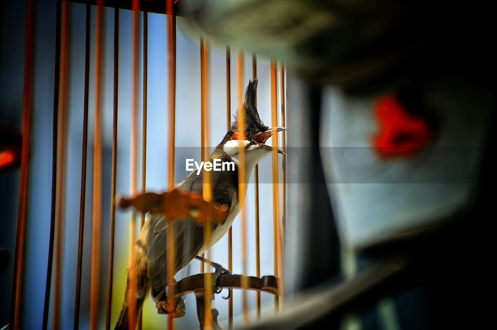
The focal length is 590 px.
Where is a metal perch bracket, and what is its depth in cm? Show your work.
Pixel: (198, 292)
Edges: (156, 303), (277, 279)
Apparent span = √((277 - 156)² + (303 - 279)²) = 123 px
True span ≈ 8.5 cm
Depth = focal length · true span / apparent span = 590 · 8.5 / 123 = 40.8 cm
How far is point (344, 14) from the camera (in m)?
0.409
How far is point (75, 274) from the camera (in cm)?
40.1
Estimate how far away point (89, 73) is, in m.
0.411
